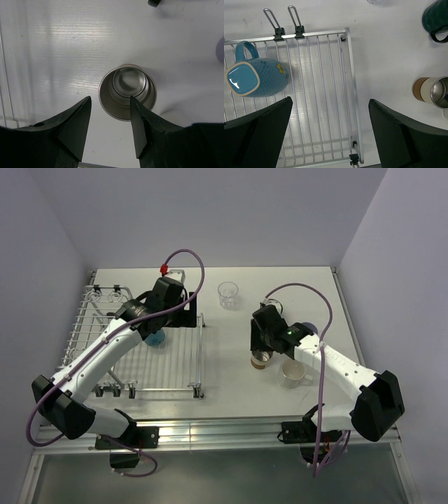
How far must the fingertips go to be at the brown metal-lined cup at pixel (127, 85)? 4.7 inches
